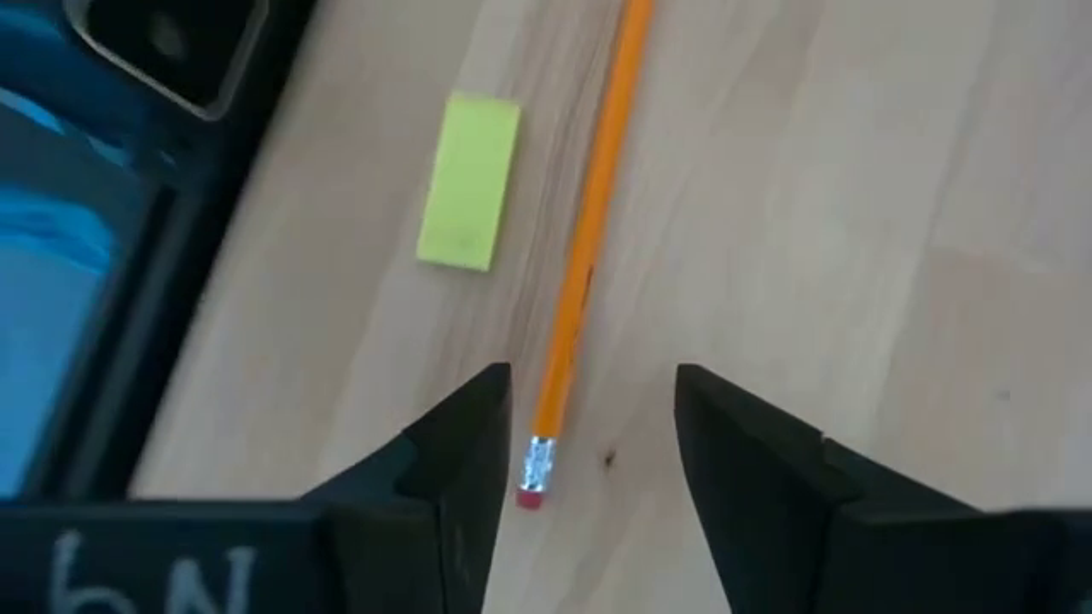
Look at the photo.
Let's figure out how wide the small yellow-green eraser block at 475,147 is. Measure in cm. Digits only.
2.1
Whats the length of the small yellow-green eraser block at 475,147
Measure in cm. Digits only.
4.9
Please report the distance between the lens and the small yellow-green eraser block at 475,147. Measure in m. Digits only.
0.151
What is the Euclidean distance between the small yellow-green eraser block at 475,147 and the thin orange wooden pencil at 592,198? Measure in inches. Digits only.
1.4
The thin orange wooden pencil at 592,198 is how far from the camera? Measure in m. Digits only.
0.152
